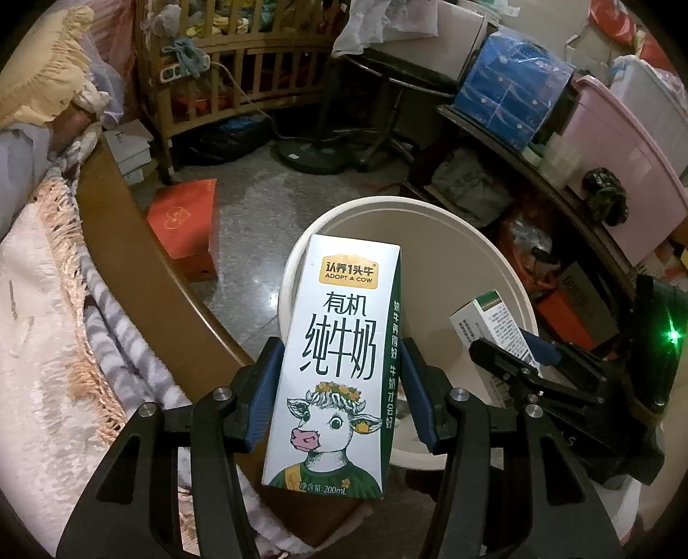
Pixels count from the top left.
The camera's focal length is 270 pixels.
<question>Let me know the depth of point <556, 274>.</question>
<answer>69.5cm</answer>
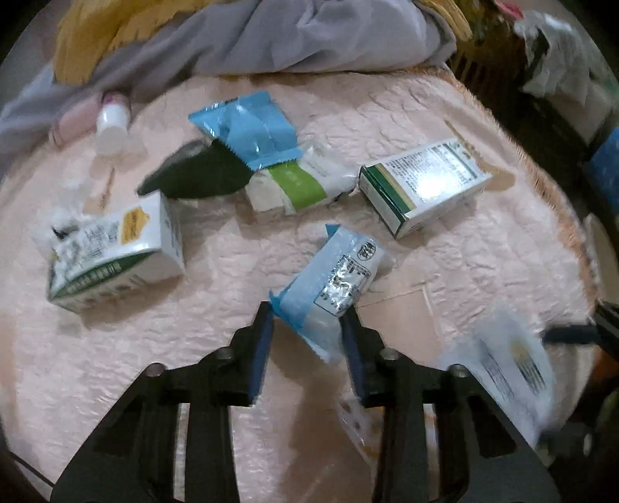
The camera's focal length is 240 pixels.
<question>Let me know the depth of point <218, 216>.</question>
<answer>16.2cm</answer>
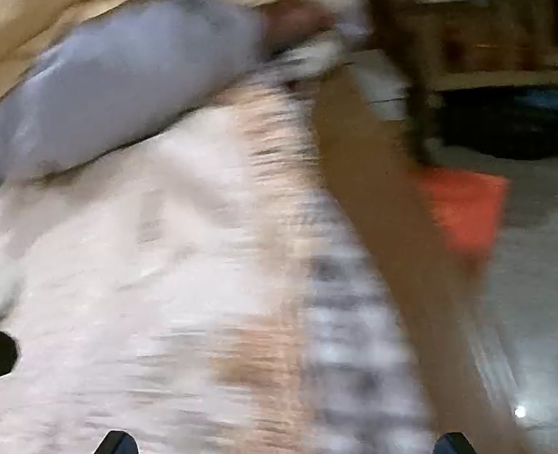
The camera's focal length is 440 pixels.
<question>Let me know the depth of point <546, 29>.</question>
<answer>80.5cm</answer>
